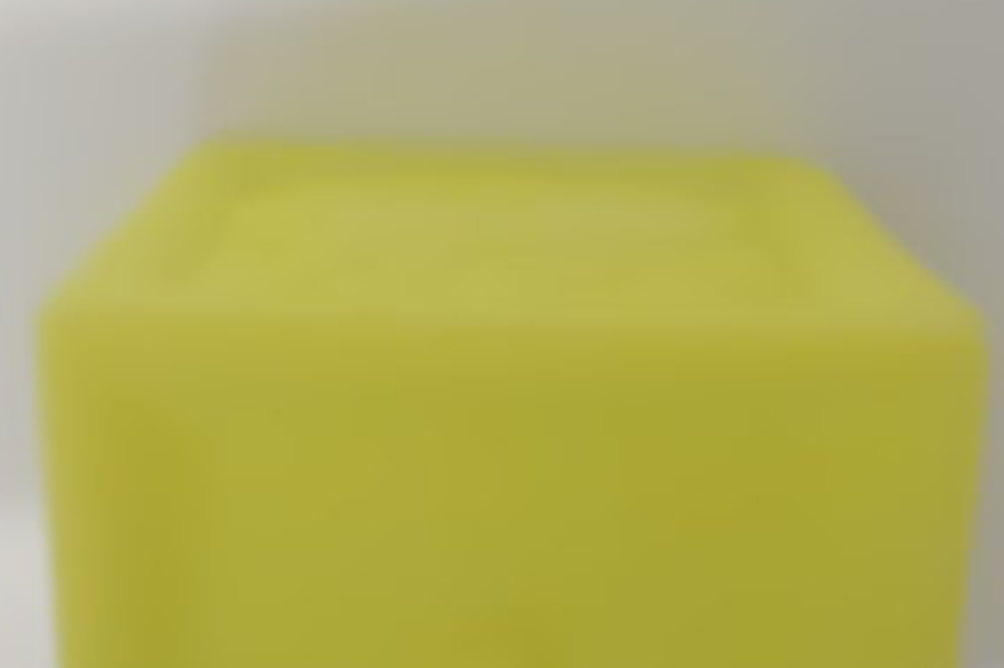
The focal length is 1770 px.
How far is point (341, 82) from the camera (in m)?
0.149
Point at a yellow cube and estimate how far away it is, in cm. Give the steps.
Position in the image: (508, 494)
Opposite edges: (65, 624), (954, 641)
Apparent size = √((954 - 65)² + (641 - 624)²) = 889 px
Physical size ≈ 5.4 cm
Distance = focal length × physical size / apparent size = 1770 × 5.4 / 889 = 10.8 cm
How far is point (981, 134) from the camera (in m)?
0.150
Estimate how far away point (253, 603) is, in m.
0.106
